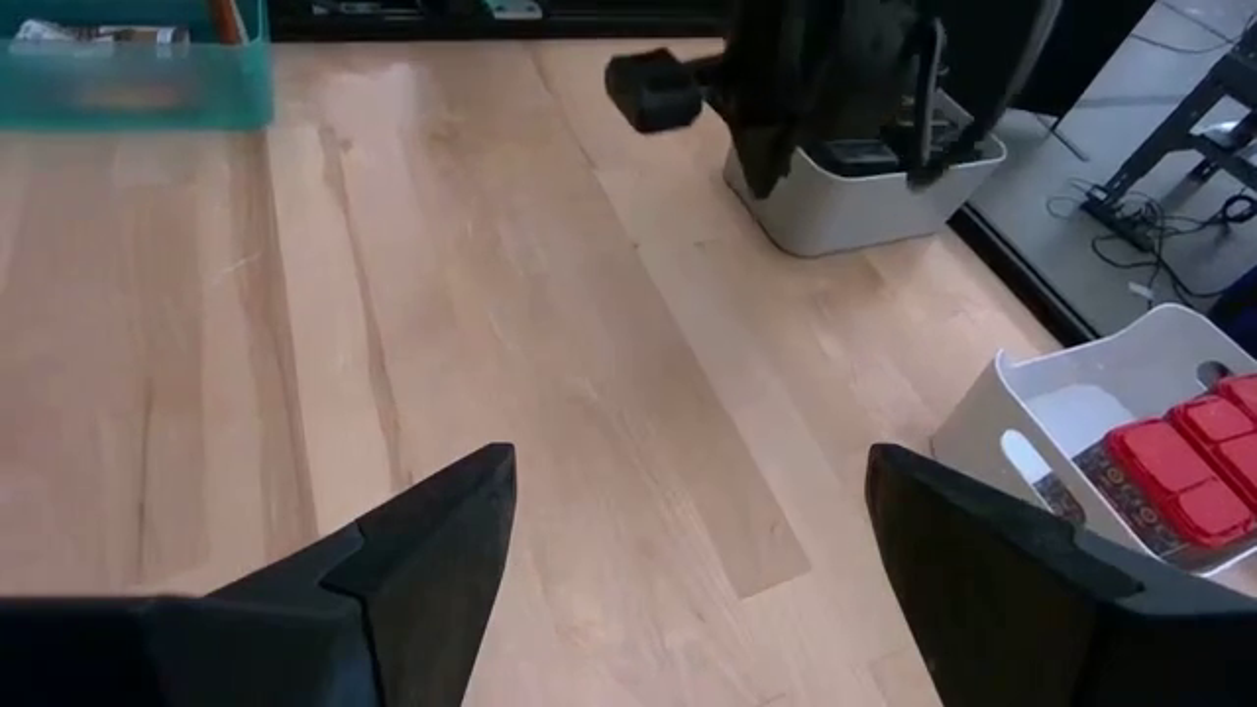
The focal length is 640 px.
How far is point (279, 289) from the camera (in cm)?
39.1
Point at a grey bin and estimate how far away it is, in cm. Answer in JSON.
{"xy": [827, 215], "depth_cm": 47.0}
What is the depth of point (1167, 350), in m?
0.428
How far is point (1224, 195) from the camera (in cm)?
261.7
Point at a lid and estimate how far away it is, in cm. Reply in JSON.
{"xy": [1149, 448], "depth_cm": 32.8}
